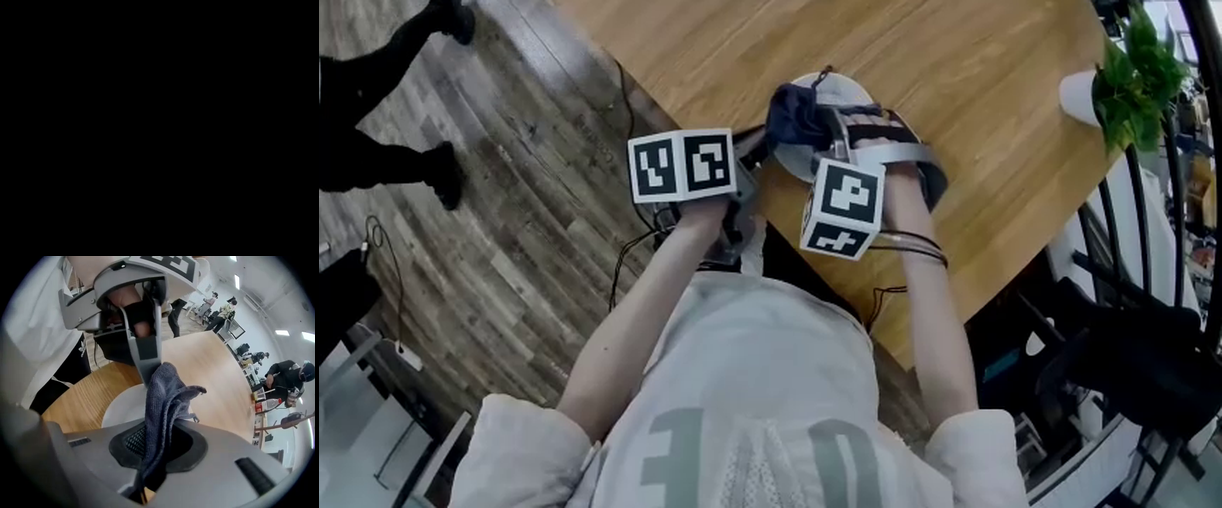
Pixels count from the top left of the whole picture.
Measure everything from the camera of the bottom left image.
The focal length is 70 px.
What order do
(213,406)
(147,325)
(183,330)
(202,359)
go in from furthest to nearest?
(183,330) > (202,359) > (213,406) > (147,325)

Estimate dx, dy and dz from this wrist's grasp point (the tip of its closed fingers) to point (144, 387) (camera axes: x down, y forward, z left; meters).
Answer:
(-0.043, 0.013, 0.018)

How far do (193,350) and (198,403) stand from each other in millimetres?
176

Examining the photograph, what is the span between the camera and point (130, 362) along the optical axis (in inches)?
4.47

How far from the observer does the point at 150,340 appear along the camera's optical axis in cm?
6.4

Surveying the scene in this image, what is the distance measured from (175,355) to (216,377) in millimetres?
168

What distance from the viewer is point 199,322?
283.9 cm

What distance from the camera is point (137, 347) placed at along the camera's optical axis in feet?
0.216

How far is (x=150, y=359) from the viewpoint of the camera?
77mm

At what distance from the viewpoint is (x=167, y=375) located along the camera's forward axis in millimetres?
92

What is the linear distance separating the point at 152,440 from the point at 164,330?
196.6 cm

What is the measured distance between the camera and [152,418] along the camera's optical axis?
0.075m

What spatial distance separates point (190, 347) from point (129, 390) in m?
0.235

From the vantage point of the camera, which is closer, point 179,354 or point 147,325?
point 147,325

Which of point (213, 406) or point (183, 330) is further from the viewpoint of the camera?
point (183, 330)

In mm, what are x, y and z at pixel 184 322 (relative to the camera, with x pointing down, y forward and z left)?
(-2113, 2199, -910)

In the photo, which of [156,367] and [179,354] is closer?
[156,367]

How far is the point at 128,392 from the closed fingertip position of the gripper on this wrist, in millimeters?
55

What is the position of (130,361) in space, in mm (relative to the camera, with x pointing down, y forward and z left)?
(-32, 112, 46)

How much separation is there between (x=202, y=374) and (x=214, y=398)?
0.080 metres

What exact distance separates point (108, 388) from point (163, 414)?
98 millimetres

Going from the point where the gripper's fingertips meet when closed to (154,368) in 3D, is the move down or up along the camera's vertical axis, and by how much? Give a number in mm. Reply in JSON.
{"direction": "up", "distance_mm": 68}

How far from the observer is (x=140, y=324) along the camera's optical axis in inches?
2.39

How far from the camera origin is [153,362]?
0.080 metres

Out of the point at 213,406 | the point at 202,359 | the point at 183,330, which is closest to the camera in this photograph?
the point at 213,406

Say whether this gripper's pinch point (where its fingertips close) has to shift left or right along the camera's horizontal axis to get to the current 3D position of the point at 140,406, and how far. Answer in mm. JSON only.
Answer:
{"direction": "left", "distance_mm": 23}

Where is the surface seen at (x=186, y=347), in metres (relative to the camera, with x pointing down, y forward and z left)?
(-0.110, 0.224, -0.089)
